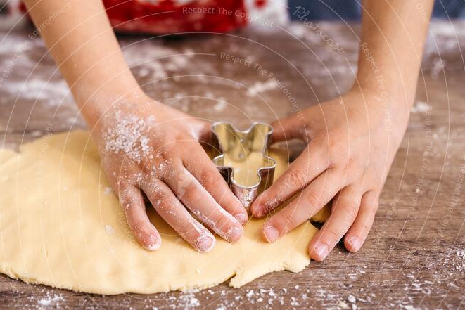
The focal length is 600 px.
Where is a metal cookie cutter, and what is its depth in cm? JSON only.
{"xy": [244, 159], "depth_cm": 46.9}
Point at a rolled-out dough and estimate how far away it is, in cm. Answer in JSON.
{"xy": [86, 226], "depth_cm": 41.8}
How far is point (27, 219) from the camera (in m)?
0.424
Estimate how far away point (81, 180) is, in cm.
45.7
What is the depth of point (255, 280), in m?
0.394
